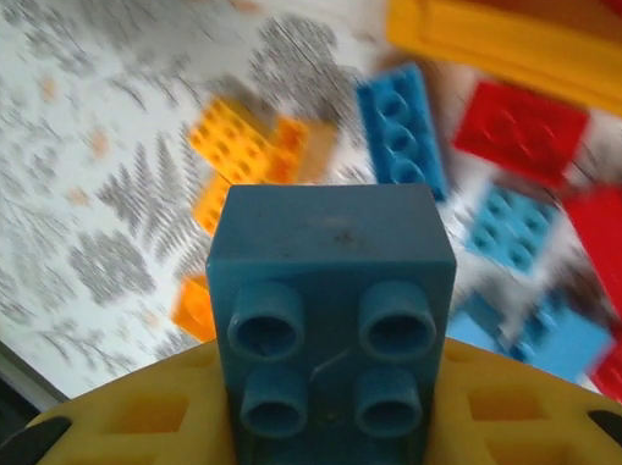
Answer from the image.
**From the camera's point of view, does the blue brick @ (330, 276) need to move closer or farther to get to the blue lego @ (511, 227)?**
Farther

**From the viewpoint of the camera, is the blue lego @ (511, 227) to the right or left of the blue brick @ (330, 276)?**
Right

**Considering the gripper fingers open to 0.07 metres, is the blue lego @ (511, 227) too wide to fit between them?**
No

